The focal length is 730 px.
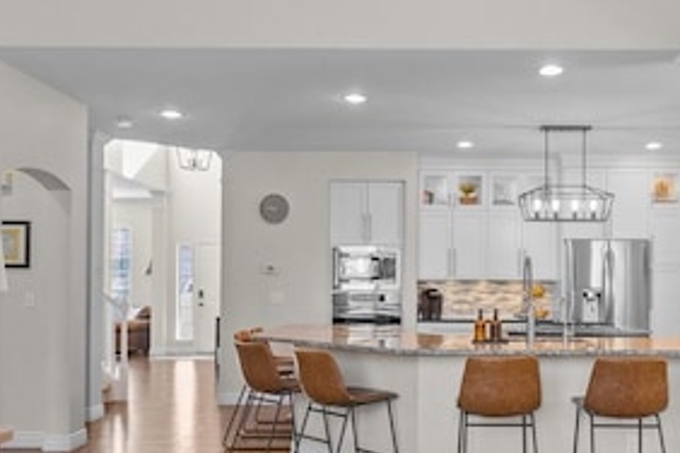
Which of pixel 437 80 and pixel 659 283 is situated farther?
pixel 659 283

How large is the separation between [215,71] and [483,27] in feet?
5.93

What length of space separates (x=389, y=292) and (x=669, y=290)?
3048 millimetres

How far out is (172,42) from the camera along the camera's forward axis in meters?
4.63

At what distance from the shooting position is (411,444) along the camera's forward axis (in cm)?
451

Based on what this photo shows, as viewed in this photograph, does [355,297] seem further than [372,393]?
Yes

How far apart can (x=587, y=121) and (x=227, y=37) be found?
126 inches

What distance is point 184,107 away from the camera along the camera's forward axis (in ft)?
20.3

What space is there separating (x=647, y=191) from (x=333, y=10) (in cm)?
475

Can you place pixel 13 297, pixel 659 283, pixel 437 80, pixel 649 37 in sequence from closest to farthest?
pixel 649 37, pixel 437 80, pixel 13 297, pixel 659 283

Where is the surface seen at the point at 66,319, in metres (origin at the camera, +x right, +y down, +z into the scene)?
(-2.09, 0.74, 5.97)

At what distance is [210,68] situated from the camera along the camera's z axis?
503 centimetres

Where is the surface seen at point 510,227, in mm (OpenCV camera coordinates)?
(1900, 22, 7941)

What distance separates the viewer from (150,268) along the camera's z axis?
44.2 ft

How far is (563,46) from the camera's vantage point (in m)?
4.31

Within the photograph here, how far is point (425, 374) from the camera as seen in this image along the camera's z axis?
4.52 metres

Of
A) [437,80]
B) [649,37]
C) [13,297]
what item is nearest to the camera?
[649,37]

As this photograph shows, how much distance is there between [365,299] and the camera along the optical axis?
8030mm

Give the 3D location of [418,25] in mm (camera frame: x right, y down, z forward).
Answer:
(488, -1184, 4425)

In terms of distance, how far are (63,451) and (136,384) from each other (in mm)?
3840

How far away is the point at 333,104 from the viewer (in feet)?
19.4

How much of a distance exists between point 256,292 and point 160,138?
192cm
